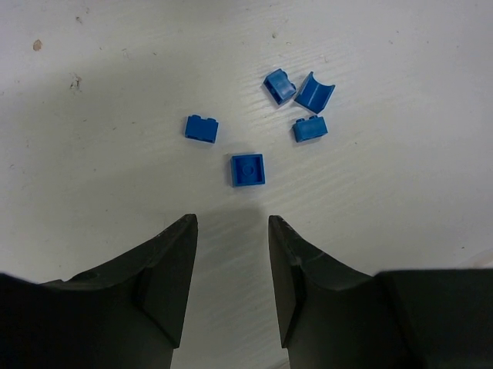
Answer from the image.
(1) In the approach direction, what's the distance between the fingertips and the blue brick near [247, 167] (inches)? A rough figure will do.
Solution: 1 in
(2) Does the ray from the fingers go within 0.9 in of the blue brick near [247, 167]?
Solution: yes
